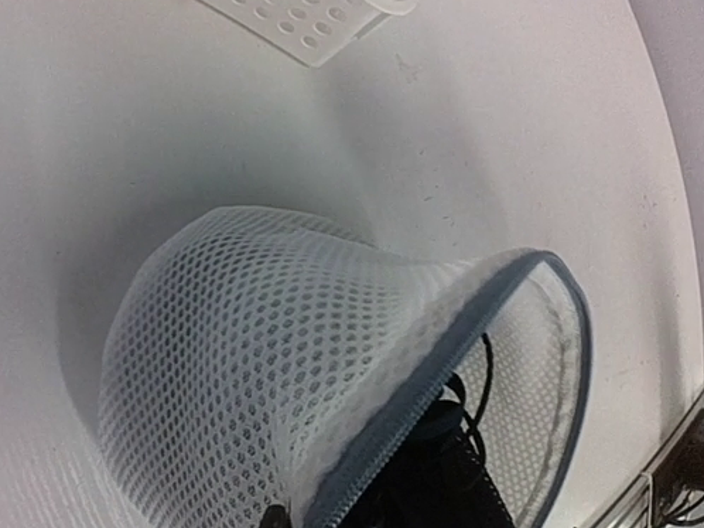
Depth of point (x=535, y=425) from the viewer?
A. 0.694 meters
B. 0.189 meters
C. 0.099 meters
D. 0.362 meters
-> B
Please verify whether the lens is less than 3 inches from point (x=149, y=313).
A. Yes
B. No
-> B
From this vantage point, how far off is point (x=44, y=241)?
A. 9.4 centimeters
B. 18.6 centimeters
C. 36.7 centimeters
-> B
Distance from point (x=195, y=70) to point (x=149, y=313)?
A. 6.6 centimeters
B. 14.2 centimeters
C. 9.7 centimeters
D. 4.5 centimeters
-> B
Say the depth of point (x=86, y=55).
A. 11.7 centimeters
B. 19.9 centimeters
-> B
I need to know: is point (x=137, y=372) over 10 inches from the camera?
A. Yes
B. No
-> B
